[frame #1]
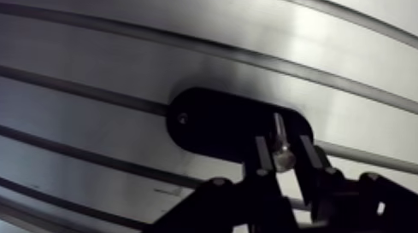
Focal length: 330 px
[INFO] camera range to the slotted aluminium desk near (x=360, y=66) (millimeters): 219
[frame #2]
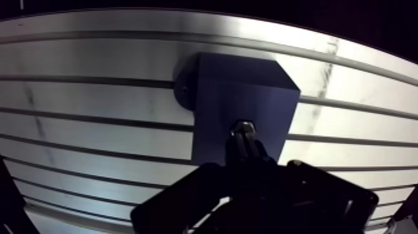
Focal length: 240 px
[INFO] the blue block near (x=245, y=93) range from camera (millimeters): 163
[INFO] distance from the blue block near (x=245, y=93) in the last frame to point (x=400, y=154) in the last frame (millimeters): 322
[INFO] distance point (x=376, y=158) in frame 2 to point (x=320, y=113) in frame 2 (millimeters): 148
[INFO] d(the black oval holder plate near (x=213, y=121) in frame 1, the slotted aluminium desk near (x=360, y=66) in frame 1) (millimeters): 114
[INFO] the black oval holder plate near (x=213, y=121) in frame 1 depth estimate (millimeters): 223
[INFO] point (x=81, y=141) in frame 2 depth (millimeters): 278
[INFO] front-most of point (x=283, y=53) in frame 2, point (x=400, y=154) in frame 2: point (x=283, y=53) in frame 2
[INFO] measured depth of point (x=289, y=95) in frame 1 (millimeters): 226
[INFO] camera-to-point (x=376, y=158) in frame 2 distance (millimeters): 284
